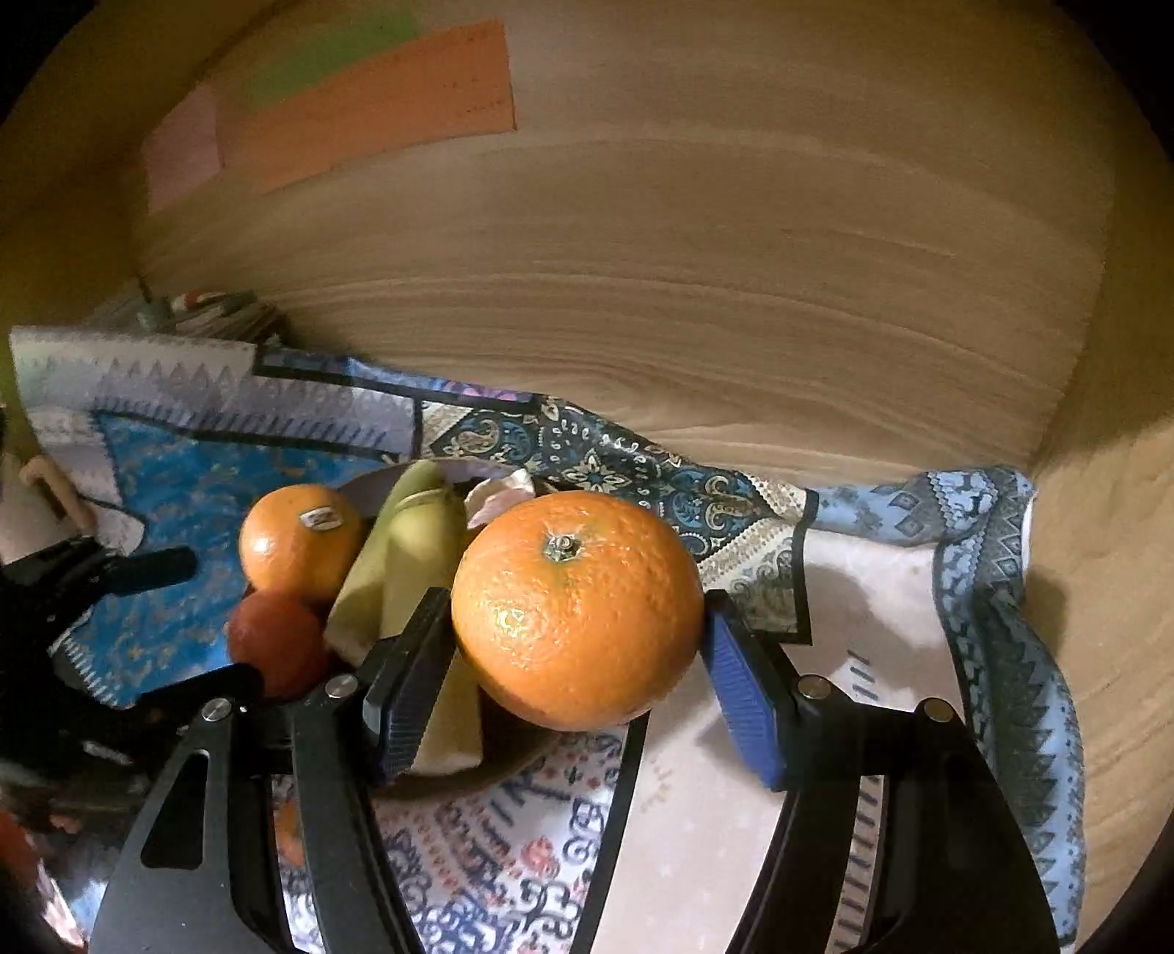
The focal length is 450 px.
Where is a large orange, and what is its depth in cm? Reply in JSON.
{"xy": [577, 594], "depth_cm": 9.4}
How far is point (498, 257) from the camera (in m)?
0.213
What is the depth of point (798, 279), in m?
0.174
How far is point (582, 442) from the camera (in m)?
0.252
